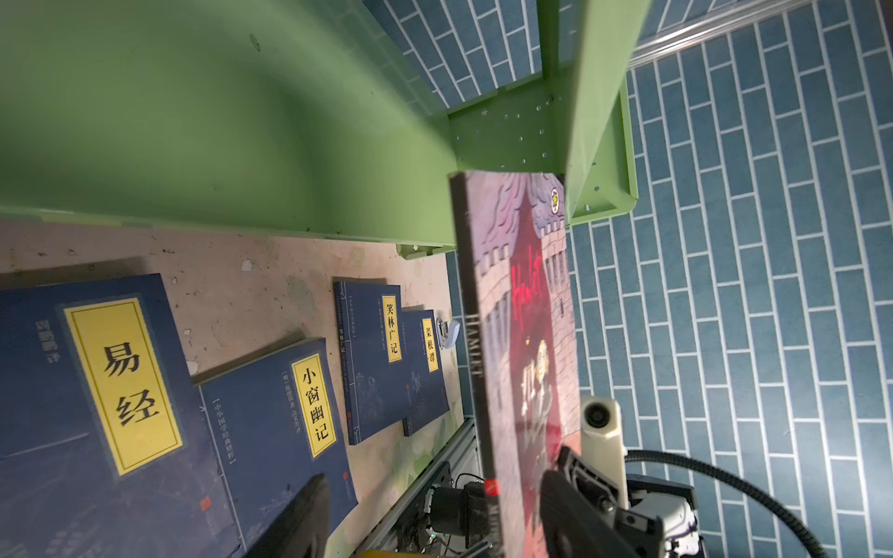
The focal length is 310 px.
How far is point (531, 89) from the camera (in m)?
0.442
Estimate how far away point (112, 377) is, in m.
0.177
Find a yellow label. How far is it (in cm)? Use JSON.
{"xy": [119, 361], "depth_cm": 18.0}
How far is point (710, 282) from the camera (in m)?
0.627
